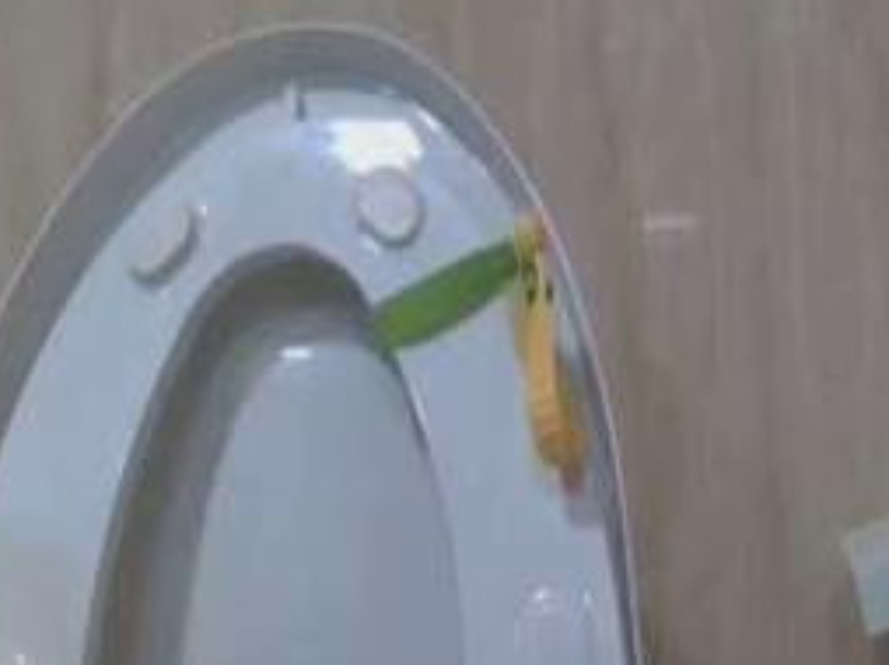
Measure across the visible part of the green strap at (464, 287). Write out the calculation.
Real size ~ 8.1 cm
Edges: (378, 335), (516, 259)
Size in pixels = sqrt((516 - 378)**2 + (335 - 259)**2) = 158 px
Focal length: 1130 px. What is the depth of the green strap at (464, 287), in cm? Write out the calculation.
Distance = focal length * real size / size in pixels = 1130 * 8.1 / 158 = 57.9 cm
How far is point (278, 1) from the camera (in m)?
0.911
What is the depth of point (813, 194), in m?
0.893
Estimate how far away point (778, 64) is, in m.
0.892
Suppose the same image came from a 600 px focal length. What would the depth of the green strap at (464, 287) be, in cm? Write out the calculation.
Distance = focal length * real size / size in pixels = 600 * 8.1 / 158 = 30.8 cm
